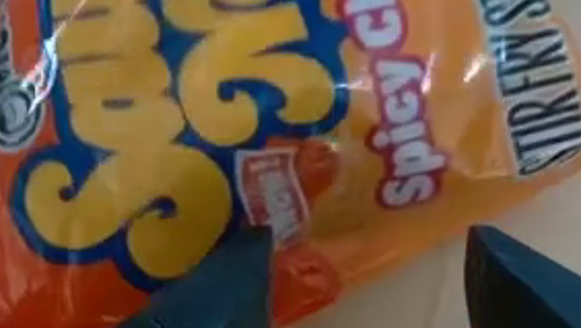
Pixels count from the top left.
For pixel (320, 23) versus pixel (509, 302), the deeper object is pixel (320, 23).
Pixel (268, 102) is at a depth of 11.2 cm.
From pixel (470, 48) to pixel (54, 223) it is 7.9 cm.
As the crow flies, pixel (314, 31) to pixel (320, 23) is 0.2 cm.
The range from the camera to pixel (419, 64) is 11.9 cm.
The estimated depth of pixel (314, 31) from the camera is 11.6 cm.
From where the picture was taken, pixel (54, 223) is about 10.7 cm away.
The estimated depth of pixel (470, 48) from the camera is 12.2 cm.
